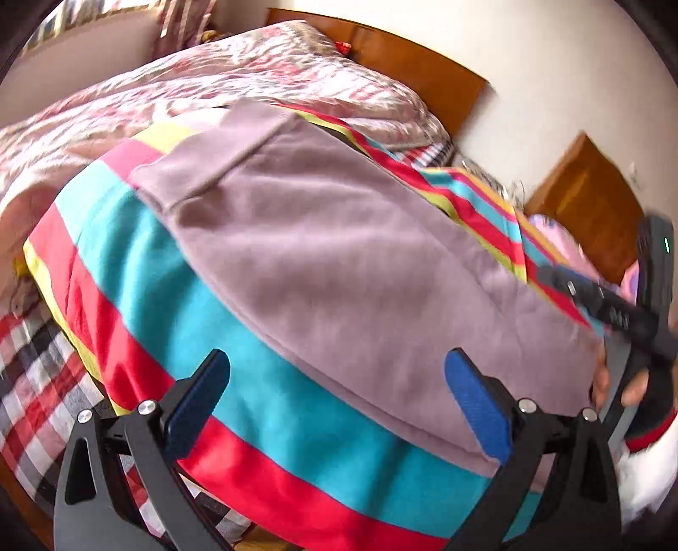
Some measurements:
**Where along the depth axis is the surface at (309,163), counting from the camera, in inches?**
roughly 7.5 inches

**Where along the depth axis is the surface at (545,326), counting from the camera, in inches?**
roughly 8.7 inches

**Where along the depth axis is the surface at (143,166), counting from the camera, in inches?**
roughly 6.3 inches

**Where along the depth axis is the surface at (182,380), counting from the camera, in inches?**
roughly 3.0 inches

